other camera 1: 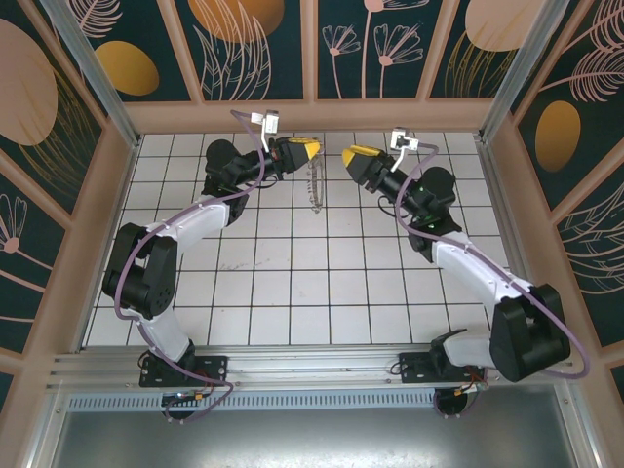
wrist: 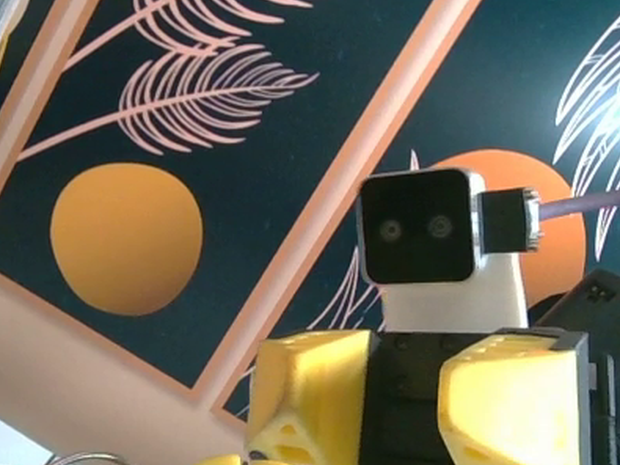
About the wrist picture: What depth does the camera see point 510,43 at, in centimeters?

68.2

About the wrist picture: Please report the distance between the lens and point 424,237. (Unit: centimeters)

23.3

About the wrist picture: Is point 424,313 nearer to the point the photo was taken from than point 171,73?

yes

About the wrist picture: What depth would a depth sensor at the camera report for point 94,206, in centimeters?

68.7

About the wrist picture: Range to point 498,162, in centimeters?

69.7

